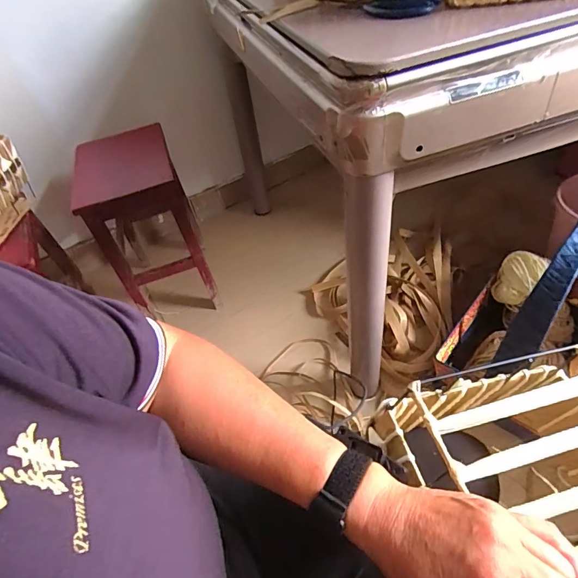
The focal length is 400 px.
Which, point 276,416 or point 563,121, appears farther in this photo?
point 563,121

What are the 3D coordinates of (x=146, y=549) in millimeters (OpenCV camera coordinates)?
(-79, 145, 222)

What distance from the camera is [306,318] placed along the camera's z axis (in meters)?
1.189

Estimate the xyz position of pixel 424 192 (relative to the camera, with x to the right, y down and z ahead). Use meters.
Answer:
(0.424, -0.300, 1.251)

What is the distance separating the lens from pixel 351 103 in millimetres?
453

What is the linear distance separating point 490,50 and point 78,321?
19.80 inches

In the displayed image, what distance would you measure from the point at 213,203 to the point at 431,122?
3.995ft

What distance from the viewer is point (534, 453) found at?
316mm

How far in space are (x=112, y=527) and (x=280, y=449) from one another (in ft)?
0.410

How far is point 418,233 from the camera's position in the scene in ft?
4.282

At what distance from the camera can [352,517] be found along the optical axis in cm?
27.5

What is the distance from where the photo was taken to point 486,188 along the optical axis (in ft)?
4.160

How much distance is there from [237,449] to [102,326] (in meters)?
0.139

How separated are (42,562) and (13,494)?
0.033 m

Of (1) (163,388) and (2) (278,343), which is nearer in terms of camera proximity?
(1) (163,388)

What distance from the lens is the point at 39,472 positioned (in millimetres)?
209

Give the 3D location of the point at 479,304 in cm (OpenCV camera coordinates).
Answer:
(47.2, 3.9, 99.5)

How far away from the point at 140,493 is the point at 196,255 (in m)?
0.886

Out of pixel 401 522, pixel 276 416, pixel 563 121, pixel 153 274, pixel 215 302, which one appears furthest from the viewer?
pixel 215 302

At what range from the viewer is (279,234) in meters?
1.579

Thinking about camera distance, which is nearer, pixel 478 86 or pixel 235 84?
pixel 478 86

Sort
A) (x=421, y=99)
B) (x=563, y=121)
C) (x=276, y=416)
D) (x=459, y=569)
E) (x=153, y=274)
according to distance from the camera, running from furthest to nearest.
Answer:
1. (x=153, y=274)
2. (x=563, y=121)
3. (x=421, y=99)
4. (x=276, y=416)
5. (x=459, y=569)

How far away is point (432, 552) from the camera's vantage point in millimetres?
241
